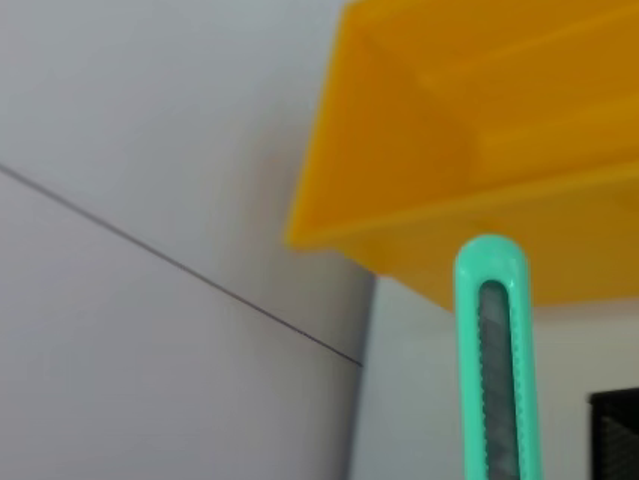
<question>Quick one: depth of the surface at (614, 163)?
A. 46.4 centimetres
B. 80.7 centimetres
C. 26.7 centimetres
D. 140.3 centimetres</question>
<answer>A</answer>
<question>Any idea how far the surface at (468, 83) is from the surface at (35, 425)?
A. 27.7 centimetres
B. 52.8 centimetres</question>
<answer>A</answer>
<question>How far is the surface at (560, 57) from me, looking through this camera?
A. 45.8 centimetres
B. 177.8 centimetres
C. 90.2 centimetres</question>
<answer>A</answer>
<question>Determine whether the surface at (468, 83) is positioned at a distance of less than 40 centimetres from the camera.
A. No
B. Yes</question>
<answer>A</answer>
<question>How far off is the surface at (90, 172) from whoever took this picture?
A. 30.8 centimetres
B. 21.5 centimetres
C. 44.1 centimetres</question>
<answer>C</answer>
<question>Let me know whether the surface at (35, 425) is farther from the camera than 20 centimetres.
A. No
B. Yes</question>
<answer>B</answer>
